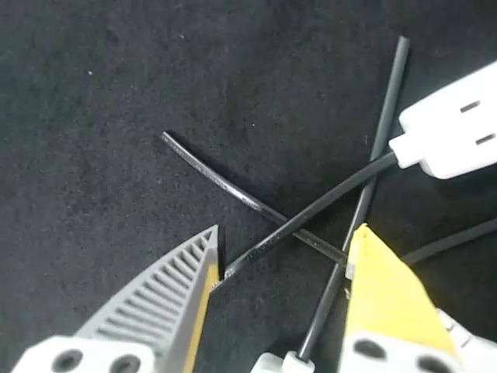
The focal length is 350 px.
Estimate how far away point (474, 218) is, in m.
0.14
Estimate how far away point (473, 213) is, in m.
0.14
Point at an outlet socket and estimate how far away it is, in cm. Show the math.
Pixel: (457, 129)
Opposite edges: (436, 91), (475, 169)
Apparent span = √((475 - 436)² + (169 - 91)²) = 87 px
Actual span ≈ 2.9 cm
Depth = focal length · actual span / apparent span = 350 · 2.9 / 87 = 11.7 cm
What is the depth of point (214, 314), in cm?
15.3
